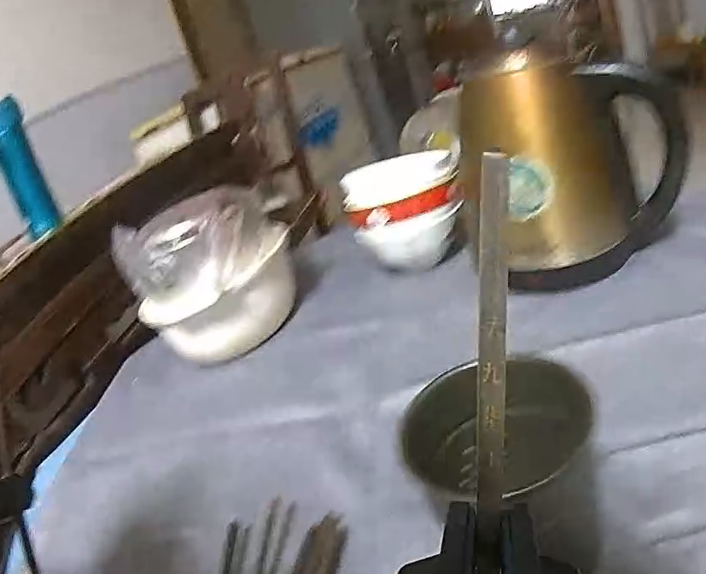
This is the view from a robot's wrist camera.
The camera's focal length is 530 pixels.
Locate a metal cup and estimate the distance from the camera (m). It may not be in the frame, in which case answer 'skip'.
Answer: (541, 429), 0.2 m
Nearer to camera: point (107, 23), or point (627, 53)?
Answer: Point (107, 23).
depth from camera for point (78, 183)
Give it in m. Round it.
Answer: 1.8 m.
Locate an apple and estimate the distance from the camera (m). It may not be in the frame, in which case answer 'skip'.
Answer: skip
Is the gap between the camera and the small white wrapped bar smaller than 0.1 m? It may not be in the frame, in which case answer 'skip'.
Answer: skip
